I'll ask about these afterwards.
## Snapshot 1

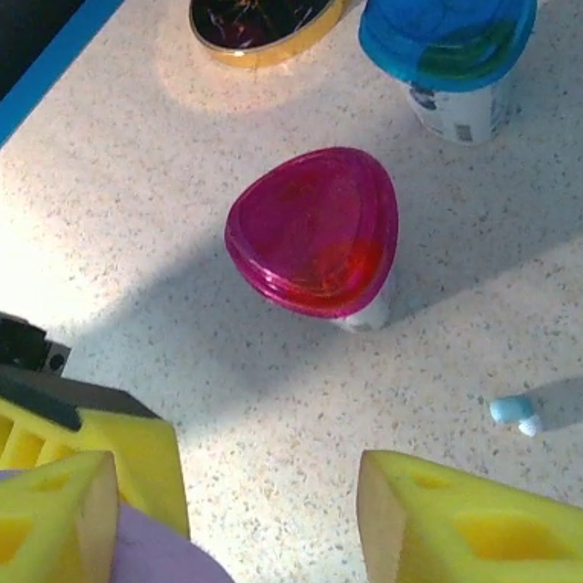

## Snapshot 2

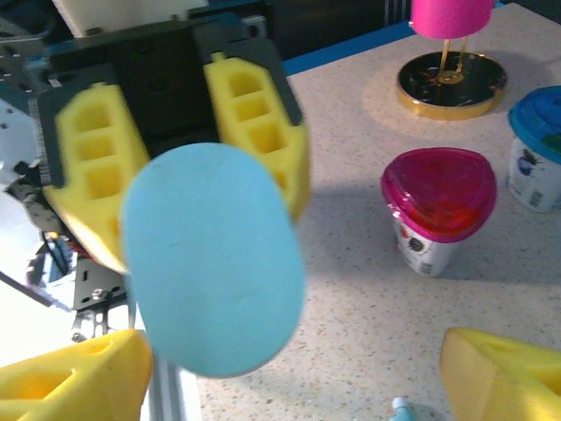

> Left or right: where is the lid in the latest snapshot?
right
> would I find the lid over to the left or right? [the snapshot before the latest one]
left
